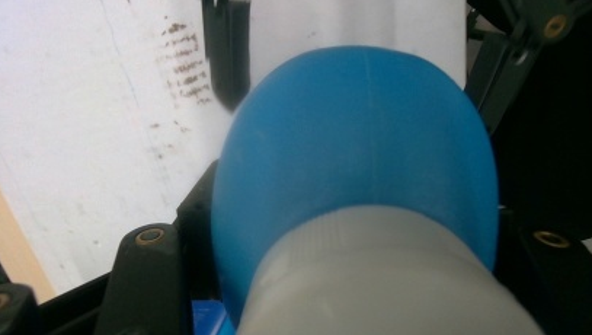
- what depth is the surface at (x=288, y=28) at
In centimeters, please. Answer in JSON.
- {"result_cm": 26.6}
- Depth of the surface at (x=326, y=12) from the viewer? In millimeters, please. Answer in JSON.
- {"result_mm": 258}
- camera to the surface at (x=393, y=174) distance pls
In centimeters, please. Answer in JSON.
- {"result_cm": 7.7}
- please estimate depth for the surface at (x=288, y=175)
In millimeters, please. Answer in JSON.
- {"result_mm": 79}
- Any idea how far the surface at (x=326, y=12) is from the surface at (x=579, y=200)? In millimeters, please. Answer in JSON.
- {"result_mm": 422}
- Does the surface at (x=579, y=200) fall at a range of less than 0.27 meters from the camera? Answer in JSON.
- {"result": false}
